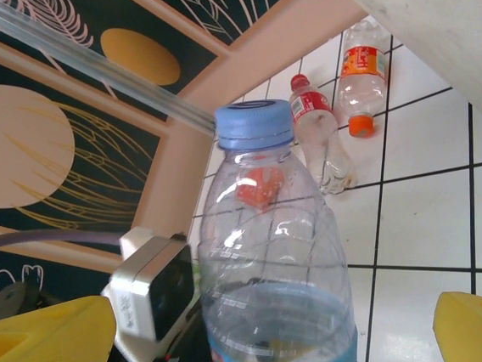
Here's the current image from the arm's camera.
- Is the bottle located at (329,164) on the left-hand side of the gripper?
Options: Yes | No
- No
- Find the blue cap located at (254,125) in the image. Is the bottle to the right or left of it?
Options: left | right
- right
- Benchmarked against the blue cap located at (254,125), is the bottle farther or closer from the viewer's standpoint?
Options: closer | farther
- farther
